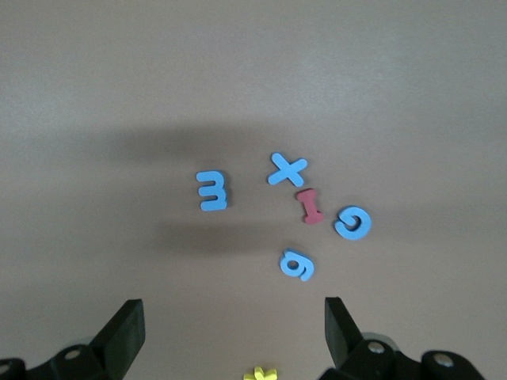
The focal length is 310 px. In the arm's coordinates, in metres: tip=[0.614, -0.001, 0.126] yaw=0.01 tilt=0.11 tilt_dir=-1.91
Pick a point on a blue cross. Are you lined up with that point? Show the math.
Blue cross: pixel (289, 170)
Where the gripper would land: (247, 224)
Error right in the image ≈ 0.039 m
Error up in the image ≈ 0.052 m
Image right, in the arm's axes = (cos(yaw), sin(yaw)) = (cos(0.01), sin(0.01)) = (1.000, 0.010)
Image up, in the arm's axes = (-sin(yaw), cos(yaw)) = (-0.010, 1.000)
Move = error right × image right + error up × image up = 0.039 × (1.000, 0.010) + 0.052 × (-0.010, 1.000) = (0.038, 0.052) m
Target = tip + move = (0.614, -0.001) + (0.038, 0.052) = (0.652, 0.051) m
Length of the move = √(0.038² + 0.052²) = 0.064 m
Lined up (within 0.02 m)? 0.064 ≥ 0.02, so no
